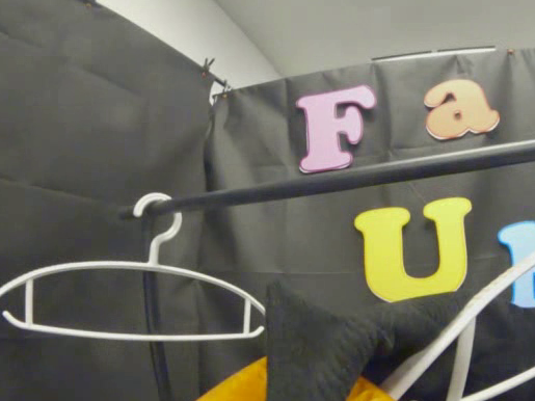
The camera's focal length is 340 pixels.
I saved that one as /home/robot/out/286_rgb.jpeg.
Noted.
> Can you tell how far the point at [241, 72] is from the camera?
roughly 2.152 m
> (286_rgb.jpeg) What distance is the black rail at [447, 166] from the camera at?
roughly 0.222 m
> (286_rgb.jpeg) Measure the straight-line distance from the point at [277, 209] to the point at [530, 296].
roughly 0.785 m
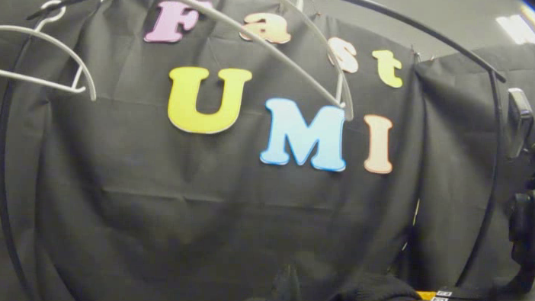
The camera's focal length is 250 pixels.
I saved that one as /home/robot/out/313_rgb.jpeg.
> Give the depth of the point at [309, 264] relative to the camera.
roughly 0.814 m
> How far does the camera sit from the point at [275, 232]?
roughly 0.813 m
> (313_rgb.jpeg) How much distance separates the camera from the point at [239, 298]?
roughly 0.734 m
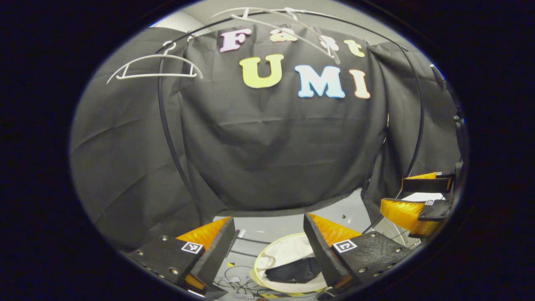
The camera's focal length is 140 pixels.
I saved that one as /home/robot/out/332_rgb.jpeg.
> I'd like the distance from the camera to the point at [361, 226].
roughly 0.727 m
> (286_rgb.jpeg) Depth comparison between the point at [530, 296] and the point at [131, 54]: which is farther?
the point at [131, 54]
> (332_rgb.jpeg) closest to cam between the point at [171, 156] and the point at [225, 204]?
the point at [171, 156]
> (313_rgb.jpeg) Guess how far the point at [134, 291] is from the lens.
roughly 0.659 m
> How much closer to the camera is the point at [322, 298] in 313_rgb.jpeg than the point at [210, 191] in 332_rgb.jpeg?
0.216 m
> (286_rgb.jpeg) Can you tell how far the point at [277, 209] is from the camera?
roughly 1.016 m
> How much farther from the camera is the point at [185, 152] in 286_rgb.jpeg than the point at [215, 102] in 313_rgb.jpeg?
0.210 m
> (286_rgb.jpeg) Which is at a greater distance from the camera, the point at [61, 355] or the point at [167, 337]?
the point at [61, 355]
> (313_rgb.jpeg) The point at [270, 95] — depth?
roughly 0.933 m
